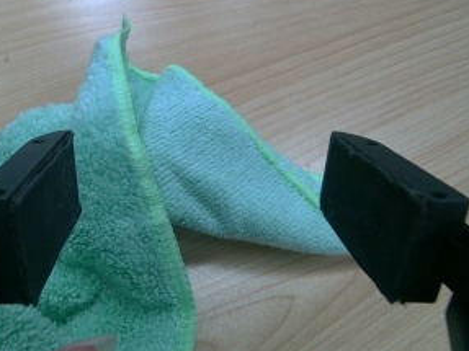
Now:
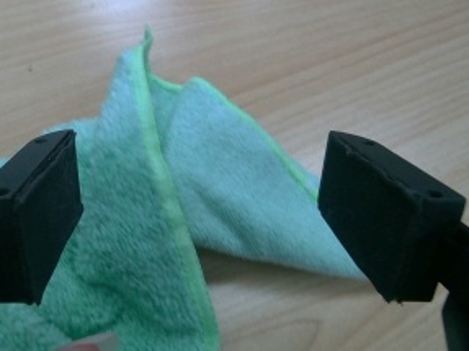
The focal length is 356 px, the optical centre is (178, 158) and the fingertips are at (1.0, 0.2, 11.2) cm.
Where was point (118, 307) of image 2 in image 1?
[96, 287]
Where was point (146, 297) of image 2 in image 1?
[123, 275]
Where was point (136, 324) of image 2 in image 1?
[114, 303]
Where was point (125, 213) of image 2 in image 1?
[102, 191]
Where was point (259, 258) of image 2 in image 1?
[233, 236]
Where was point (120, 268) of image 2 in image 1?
[97, 246]
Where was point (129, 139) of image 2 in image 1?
[106, 119]
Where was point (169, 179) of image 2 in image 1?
[146, 158]
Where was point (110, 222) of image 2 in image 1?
[87, 201]
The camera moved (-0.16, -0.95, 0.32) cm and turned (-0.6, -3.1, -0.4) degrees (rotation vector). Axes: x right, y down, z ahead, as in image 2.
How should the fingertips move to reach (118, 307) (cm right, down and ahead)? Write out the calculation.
Same point in image 1: (96, 287)
Lens distortion: small
Without the rotation = (96, 287) rotated by (0.6, 3.1, 0.4) degrees = (115, 281)
Disparity in y = 281 - 307 = -26 px
Pixels from centre = 281 - 158 = 123 px
Depth = (focal length * move down - pixels from centre * move ahead) / disparity = (356 * (-0.95) - 123 * 0.32) / (-26) = (-338.2 - 39.36) / (-26) = -377.56 / (-26) = 14.5 cm
Right of the camera = (x - centre x) * depth / focal length = (118 - 178) * 14.5 / 356 = -2.4 cm
Down from the camera = (y - centre y) * depth / focal length = (307 - 158) * 14.5 / 356 = 6.1 cm
Offset = (right, down, depth) - fingertips = (-2.4, 6.1, 14.5) - (1.0, 0.2, 11.2) = (-3.4, 5.9, 3.3) cm
Between the fingers? no
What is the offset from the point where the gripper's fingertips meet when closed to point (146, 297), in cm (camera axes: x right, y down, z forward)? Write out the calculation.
Same point in image 1: (123, 275)
Lens distortion: small
Without the rotation = (123, 275) rotated by (0.6, 3.1, 0.4) degrees = (142, 270)
Disparity in y = 270 - 297 = -27 px
Pixels from centre = 270 - 158 = 112 px
Depth = (focal length * move down - pixels from centre * move ahead) / disparity = (356 * (-0.95) - 112 * 0.32) / (-27) = (-338.2 - 35.84) / (-27) = -374.04 / (-27) = 13.9 cm
Right of the camera = (x - centre x) * depth / focal length = (146 - 178) * 13.9 / 356 = -1.2 cm
Down from the camera = (y - centre y) * depth / focal length = (297 - 158) * 13.9 / 356 = 5.4 cm
Offset = (right, down, depth) - fingertips = (-1.2, 5.4, 13.9) - (1.0, 0.2, 11.2) = (-2.2, 5.2, 2.7) cm
Between the fingers? no
